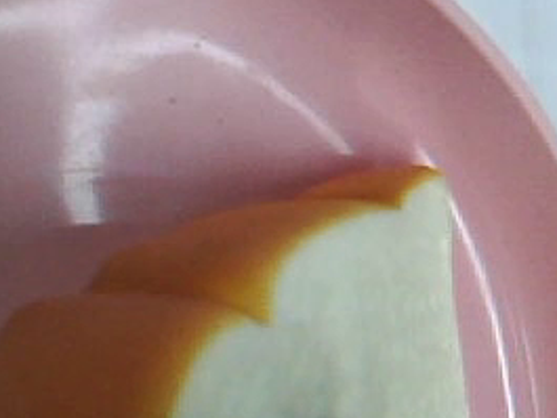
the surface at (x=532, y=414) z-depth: 21.3cm.
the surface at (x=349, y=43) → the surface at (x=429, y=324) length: 6.1cm.
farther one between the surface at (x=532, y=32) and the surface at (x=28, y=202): The surface at (x=532, y=32).
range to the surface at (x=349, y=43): 18.6cm.
